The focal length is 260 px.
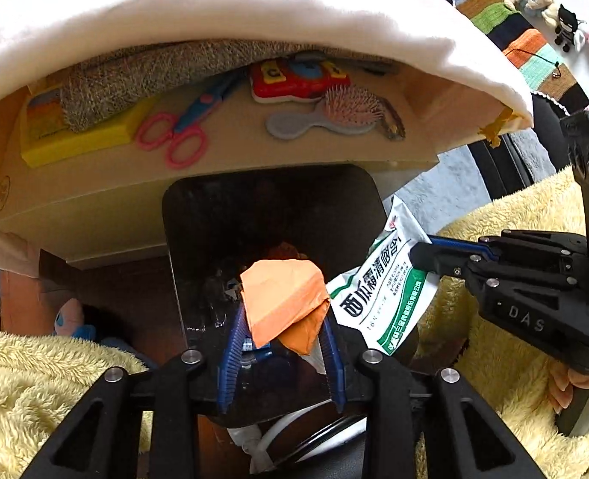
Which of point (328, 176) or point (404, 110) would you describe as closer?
point (328, 176)

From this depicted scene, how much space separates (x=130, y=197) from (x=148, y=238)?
123 millimetres

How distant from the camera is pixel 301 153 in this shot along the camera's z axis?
8.91 inches

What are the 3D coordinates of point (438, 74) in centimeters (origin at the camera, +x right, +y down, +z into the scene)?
(8.2, -9.2, 11.0)

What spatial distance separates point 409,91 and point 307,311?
345 millimetres

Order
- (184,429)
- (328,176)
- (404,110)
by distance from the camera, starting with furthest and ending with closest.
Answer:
(404,110)
(328,176)
(184,429)

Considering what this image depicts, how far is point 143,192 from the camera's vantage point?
0.19 m

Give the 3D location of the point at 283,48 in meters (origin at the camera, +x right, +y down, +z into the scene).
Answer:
(-0.008, -0.161, 0.181)

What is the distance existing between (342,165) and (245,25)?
18.3 centimetres

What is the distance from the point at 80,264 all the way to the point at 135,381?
1.210 ft

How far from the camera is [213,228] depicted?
18.8cm

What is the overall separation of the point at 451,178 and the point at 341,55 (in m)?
0.58

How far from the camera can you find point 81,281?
0.32 meters

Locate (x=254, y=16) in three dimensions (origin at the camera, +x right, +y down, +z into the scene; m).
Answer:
(-0.013, -0.079, 0.068)

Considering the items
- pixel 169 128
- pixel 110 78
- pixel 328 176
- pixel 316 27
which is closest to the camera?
pixel 316 27

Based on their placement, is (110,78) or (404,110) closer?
(110,78)

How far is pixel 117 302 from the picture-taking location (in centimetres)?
33.6

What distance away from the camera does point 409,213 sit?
6.41 inches

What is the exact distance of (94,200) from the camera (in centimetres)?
17.3

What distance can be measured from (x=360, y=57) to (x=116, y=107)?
0.853ft

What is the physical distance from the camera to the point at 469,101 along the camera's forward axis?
21.0 centimetres

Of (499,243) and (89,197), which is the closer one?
(499,243)

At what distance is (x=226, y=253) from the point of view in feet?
0.61
